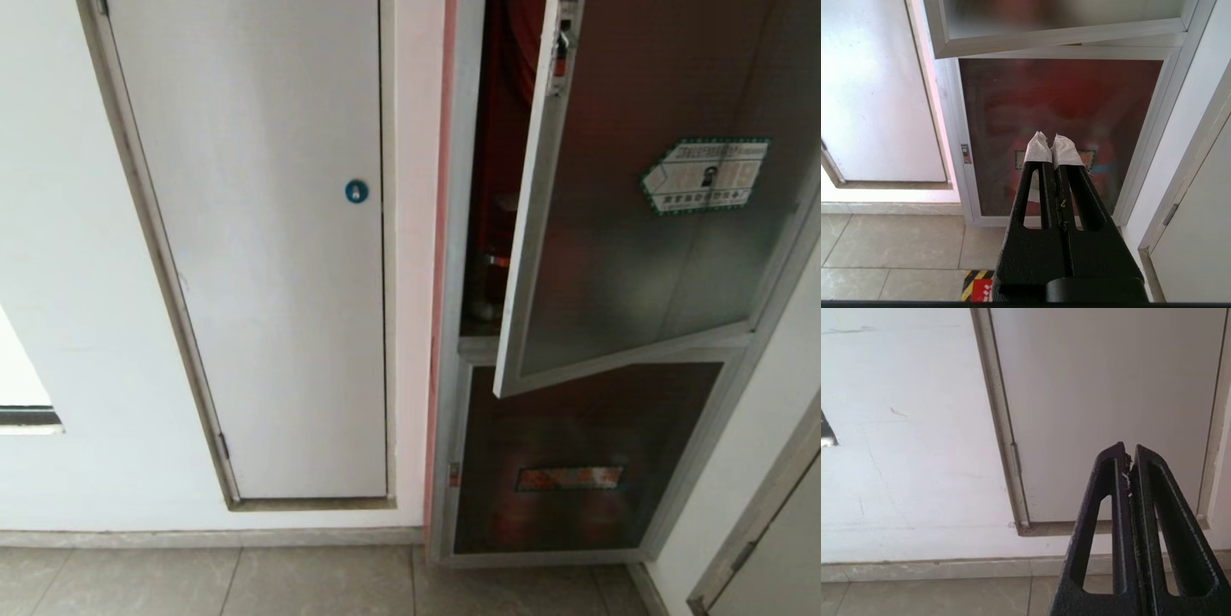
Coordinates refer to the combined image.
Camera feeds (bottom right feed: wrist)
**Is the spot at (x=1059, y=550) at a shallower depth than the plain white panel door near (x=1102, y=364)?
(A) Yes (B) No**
B

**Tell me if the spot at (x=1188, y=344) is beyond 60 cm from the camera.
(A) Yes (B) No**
A

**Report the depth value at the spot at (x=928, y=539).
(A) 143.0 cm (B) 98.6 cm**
A

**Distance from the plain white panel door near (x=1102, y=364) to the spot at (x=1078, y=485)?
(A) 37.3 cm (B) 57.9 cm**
A

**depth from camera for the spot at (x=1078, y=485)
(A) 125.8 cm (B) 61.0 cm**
A

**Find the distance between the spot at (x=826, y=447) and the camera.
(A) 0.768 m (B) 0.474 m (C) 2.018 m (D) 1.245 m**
D

